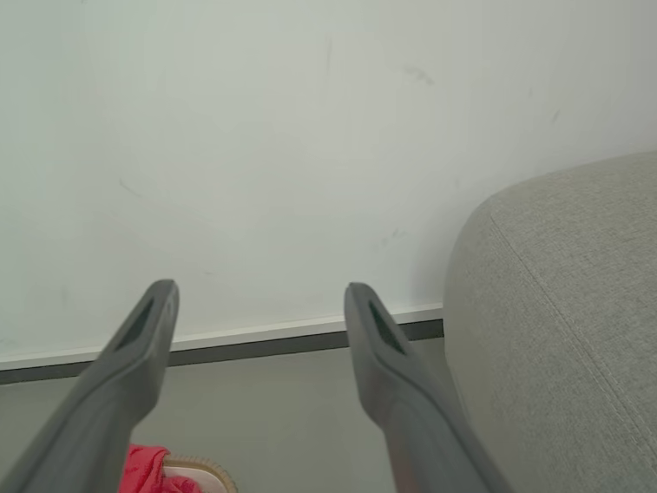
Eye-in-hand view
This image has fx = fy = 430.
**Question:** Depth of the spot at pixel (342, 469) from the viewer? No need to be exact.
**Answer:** The estimated depth of the spot at pixel (342, 469) from the camera is 579 mm.

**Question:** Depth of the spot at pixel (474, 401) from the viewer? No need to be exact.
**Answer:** The estimated depth of the spot at pixel (474, 401) from the camera is 440 mm.

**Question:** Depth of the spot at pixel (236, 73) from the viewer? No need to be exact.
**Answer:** The estimated depth of the spot at pixel (236, 73) from the camera is 533 mm.

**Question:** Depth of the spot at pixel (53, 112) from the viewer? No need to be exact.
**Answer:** The estimated depth of the spot at pixel (53, 112) from the camera is 545 mm.

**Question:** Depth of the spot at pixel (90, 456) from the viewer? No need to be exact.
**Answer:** The estimated depth of the spot at pixel (90, 456) from the camera is 60 mm.

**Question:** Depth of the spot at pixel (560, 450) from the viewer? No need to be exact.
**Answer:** The estimated depth of the spot at pixel (560, 450) from the camera is 276 mm.

